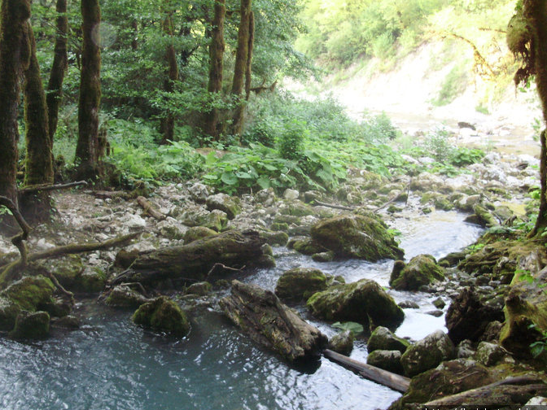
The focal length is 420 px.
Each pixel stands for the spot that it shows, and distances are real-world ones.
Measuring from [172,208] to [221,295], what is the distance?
298 centimetres

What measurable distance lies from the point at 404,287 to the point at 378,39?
4233 cm

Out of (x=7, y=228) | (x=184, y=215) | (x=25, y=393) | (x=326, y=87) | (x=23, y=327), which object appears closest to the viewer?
(x=25, y=393)

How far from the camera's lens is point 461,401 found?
2.75 m

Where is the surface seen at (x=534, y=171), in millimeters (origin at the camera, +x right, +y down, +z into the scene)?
(9303, -1204, 15032)

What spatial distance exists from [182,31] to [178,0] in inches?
117

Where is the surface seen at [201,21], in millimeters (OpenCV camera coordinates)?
(-2561, -6528, 15123)

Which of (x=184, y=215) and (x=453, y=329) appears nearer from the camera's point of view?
(x=453, y=329)

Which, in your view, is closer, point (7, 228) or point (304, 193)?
point (7, 228)

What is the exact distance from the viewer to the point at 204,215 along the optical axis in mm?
7805

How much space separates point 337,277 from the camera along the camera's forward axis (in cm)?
621

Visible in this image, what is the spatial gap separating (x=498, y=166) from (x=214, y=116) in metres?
10.7

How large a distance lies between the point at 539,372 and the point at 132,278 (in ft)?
15.1

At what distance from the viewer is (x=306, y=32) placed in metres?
19.8

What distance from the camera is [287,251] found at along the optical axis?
7.50 meters

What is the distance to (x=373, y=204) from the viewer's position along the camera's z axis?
11.0m

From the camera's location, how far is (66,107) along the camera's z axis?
1181 cm

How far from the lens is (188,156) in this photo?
10.6 metres

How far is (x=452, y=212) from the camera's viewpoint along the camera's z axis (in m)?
10.5

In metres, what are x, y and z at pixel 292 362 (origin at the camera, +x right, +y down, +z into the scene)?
(0.19, 1.53, 4.12)

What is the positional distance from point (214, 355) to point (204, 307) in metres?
1.08

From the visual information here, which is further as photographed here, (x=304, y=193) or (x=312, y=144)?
(x=312, y=144)

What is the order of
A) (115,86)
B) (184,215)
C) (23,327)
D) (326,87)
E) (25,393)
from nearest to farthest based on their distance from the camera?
(25,393)
(23,327)
(184,215)
(115,86)
(326,87)
